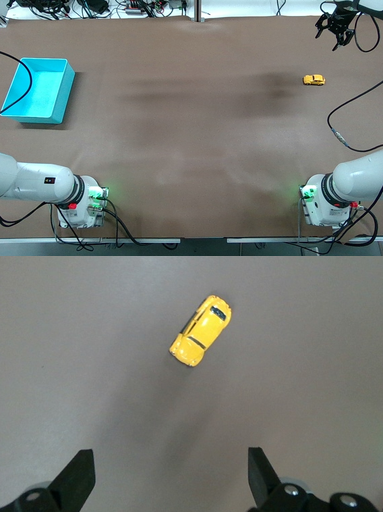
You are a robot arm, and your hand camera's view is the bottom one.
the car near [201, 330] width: 0.044 m.
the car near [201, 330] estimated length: 0.108 m.
